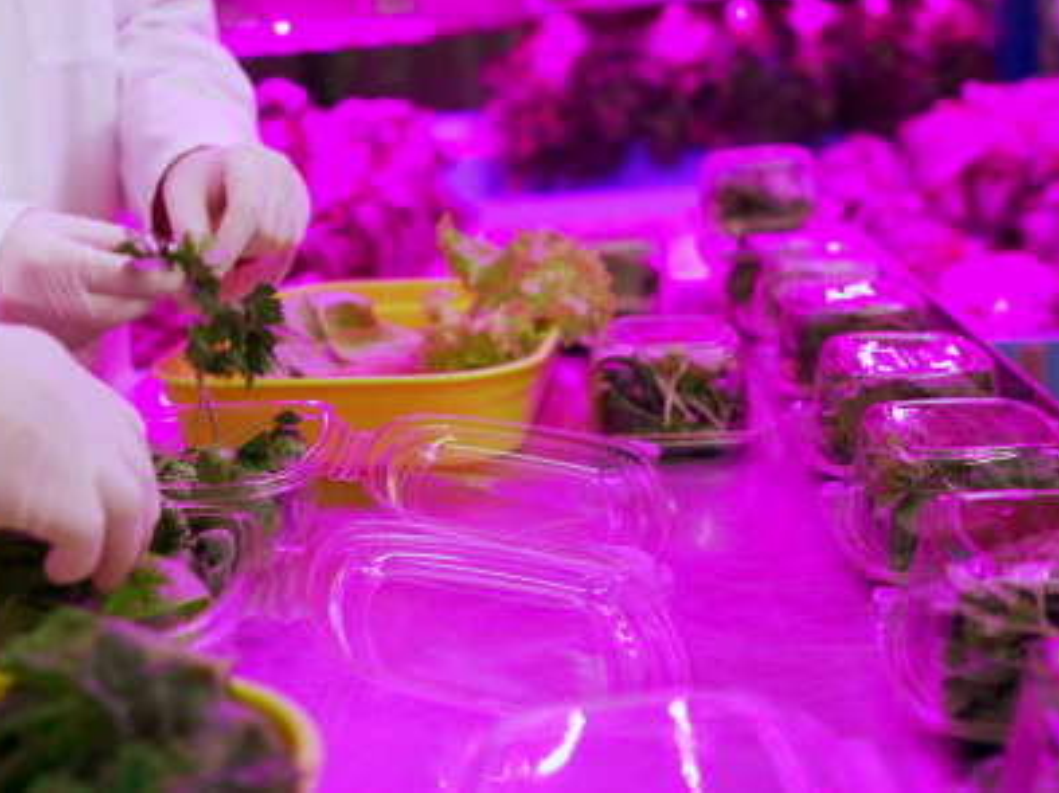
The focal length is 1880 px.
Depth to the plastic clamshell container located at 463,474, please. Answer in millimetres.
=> ~1013 millimetres
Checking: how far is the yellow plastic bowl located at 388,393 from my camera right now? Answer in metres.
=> ~1.106 metres
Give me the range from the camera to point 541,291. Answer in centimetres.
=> ~122.1 centimetres
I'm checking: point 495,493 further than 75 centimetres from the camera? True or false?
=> true
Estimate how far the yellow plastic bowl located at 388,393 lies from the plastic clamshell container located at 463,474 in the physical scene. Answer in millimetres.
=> ~107 millimetres
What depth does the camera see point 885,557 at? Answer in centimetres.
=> ~87.5 centimetres
